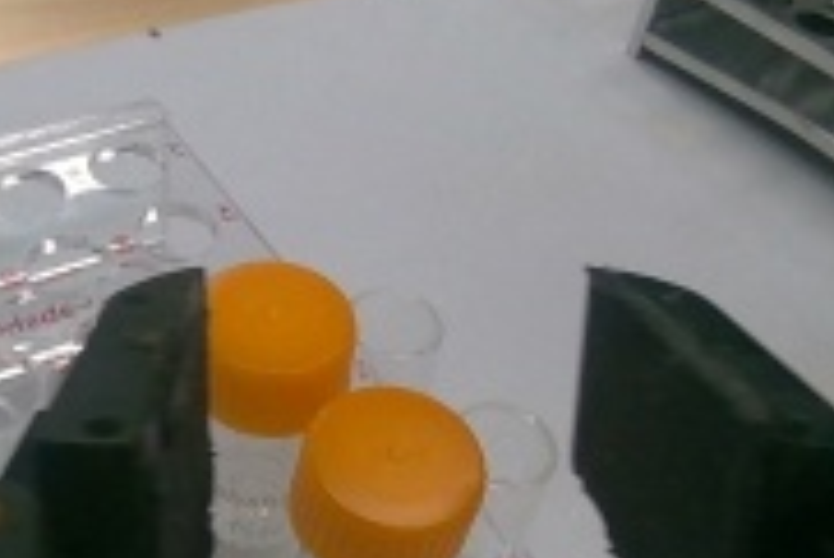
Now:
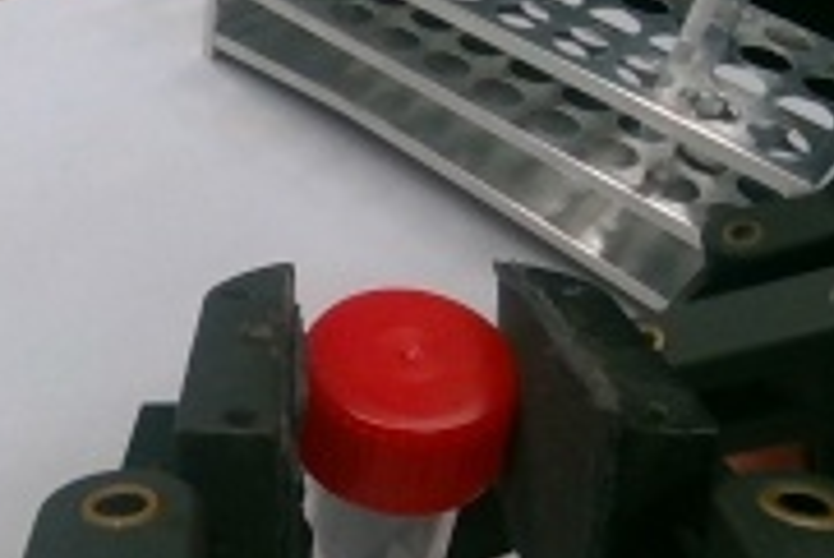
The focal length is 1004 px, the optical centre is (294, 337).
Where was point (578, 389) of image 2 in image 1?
on the gripper
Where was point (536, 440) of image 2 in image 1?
on the gripper
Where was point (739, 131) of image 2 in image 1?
out of view
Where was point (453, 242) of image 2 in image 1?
out of view
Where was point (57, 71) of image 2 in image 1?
[481, 54]
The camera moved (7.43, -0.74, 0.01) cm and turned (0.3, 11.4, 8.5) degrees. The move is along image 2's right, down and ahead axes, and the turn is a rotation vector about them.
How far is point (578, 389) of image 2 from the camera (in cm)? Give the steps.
Match in image 1: it moves with the camera, so can't triangulate
Depth by eye ≈ 8.4 cm
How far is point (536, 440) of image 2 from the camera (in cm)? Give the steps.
Match in image 1: it moves with the camera, so can't triangulate
Depth by eye ≈ 9.2 cm
